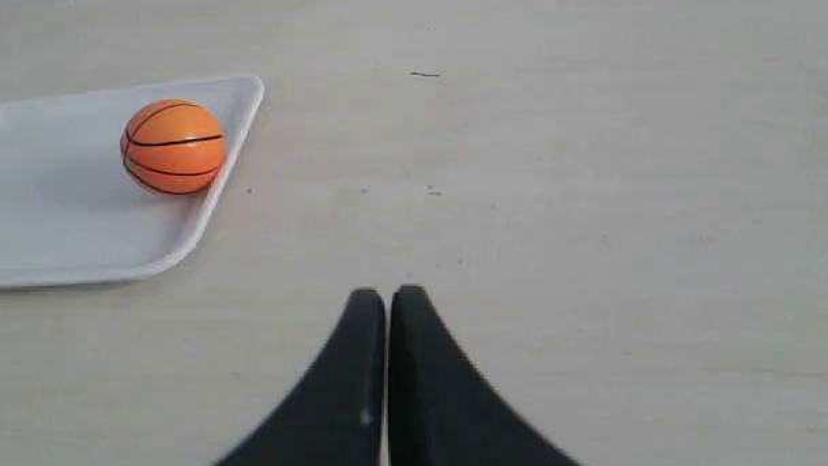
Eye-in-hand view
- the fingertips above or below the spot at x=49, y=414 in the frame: Above.
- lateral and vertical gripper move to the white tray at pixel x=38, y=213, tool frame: 23 cm to the left, then 12 cm down.
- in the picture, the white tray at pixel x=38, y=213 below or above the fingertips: Above.
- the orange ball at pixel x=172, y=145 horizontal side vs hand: Left.
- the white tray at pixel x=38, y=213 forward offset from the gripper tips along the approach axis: 31 cm.
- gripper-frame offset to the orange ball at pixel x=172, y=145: 13 cm to the left, then 6 cm down, then 28 cm forward.
